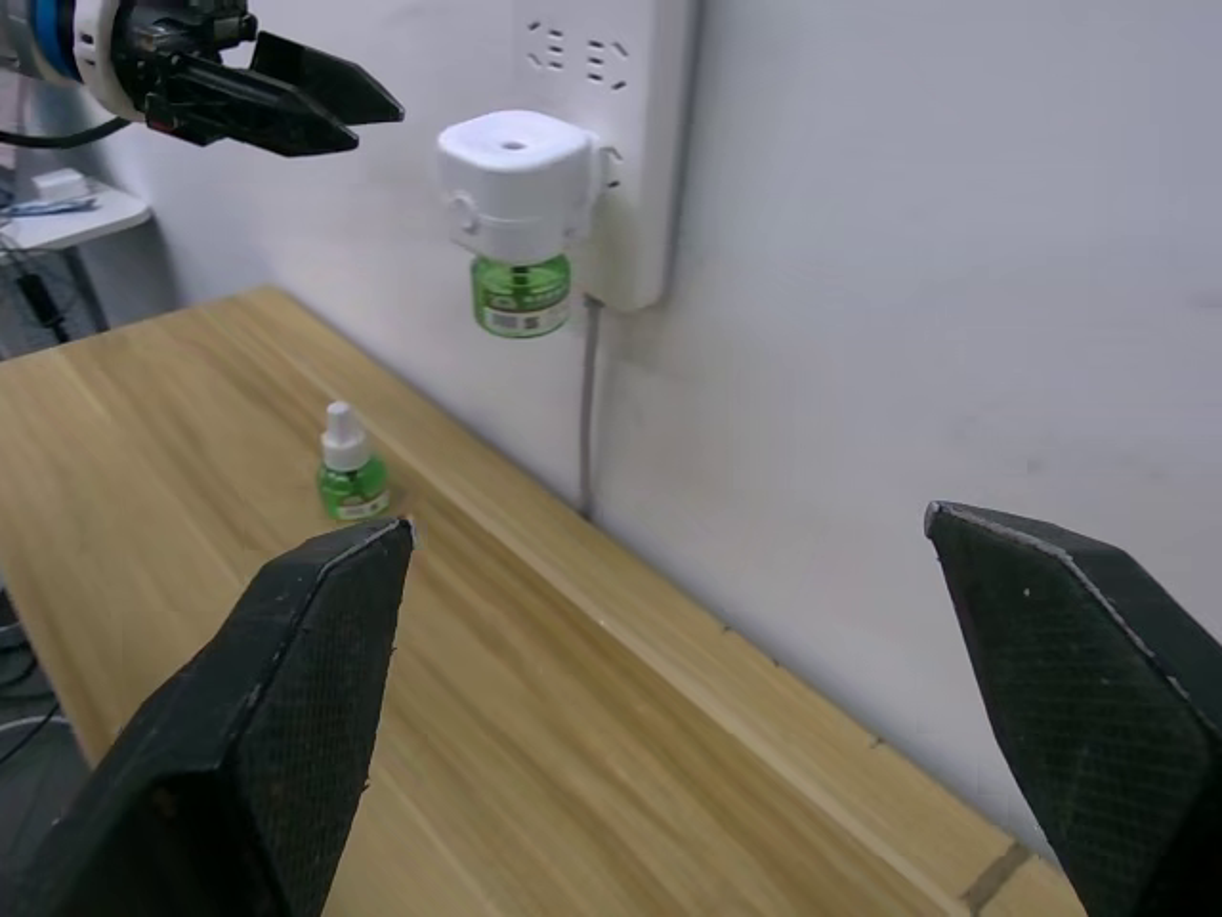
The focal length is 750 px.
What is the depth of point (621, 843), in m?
0.33
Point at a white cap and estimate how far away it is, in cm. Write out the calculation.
Location: (346, 440)
Endpoints: (347, 405), (347, 470)
Size in the image = 470 - 405 = 65 px
Real size: about 4.2 cm
Distance from the camera = focal length * real size / size in the image = 750 * 4.2 / 65 = 48.5 cm
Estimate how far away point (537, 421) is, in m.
0.53
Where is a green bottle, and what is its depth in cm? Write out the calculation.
Location: (354, 482)
Endpoints: (323, 462), (382, 462)
Size in the image = 382 - 323 = 59 px
Real size: about 3.7 cm
Distance from the camera = focal length * real size / size in the image = 750 * 3.7 / 59 = 47.0 cm
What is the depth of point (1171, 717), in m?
0.06
